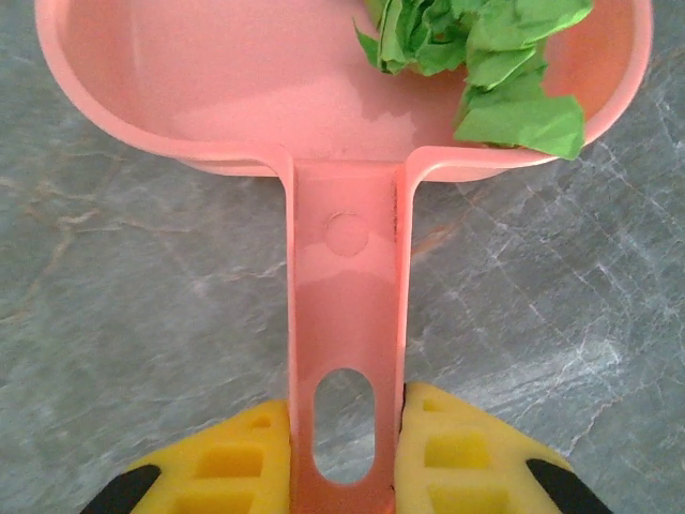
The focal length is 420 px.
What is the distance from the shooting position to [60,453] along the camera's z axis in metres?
0.15

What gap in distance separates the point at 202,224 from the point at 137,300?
0.04 metres

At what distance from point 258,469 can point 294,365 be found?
20 mm

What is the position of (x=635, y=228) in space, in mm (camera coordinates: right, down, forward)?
(101, -10, 142)

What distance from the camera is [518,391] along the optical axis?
0.14 m

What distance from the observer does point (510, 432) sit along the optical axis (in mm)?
68

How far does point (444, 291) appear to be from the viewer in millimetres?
145

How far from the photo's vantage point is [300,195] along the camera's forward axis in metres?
0.09

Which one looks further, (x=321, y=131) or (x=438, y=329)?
(x=438, y=329)

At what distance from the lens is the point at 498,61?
0.09 metres

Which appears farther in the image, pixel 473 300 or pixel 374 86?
pixel 473 300

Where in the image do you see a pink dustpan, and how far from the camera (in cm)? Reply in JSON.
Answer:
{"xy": [203, 96], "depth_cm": 11.9}

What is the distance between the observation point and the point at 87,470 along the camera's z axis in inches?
5.92

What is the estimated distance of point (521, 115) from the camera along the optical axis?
87 mm

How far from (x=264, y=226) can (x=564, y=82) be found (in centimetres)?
10.0

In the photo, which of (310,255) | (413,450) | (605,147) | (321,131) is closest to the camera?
(413,450)

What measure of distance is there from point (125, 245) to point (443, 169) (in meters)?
0.12

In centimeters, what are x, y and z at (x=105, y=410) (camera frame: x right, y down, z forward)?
(-8.3, 5.5, 15.0)
